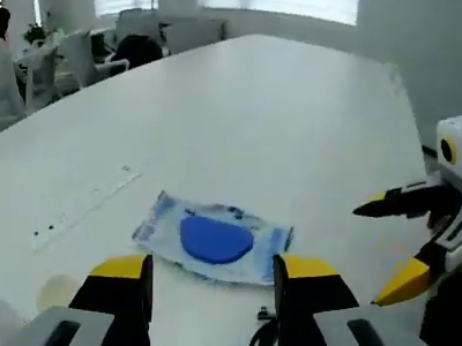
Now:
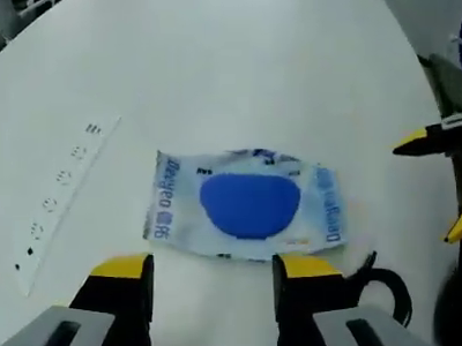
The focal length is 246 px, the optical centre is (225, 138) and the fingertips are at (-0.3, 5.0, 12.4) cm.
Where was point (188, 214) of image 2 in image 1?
[166, 233]
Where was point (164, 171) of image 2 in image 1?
[162, 203]
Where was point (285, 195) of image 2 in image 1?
[241, 240]
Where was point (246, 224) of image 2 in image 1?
[204, 251]
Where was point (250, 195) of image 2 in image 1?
[215, 234]
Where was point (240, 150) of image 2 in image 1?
[220, 204]
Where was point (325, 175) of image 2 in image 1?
[278, 234]
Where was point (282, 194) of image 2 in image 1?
[239, 239]
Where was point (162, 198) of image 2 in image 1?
[152, 218]
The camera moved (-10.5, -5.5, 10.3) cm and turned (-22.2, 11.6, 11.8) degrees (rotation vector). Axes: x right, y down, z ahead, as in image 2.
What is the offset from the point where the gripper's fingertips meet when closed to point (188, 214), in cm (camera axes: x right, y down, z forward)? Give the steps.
Match in image 1: (166, 233)
Lens distortion: too large to triangulate
Estimated depth ≈ 26.3 cm
Right of the camera ≈ -4.2 cm
Down from the camera ≈ 8.5 cm
Offset = (right, down, depth) - fingertips = (-4.2, 8.5, 26.3) - (-0.3, 5.0, 12.4) = (-3.9, 3.5, 13.9) cm
Between the fingers? no
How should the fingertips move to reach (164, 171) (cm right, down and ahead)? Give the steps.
Match in image 1: (162, 203)
Lens distortion: small
Corrected for the turn = (162, 203) rotated by (22.2, -11.6, -11.8) degrees = (114, 125)
Parallax in x = 114 - 164 = -50 px
Pixels from centre = 114 - 225 = -111 px
Depth = (focal length · move right - pixels from centre · move ahead) / parallax = (246 · (-10.5) - (-111) · 10.3) / (-50) = (-2583 - (-1143.3)) / (-50) = -1439.7 / (-50) = 28.8 cm
Right of the camera ≈ -7.4 cm
Down from the camera ≈ 3.9 cm
Offset = (right, down, depth) - fingertips = (-7.4, 3.9, 28.8) - (-0.3, 5.0, 12.4) = (-7.1, -1.1, 16.4) cm
Between the fingers? no
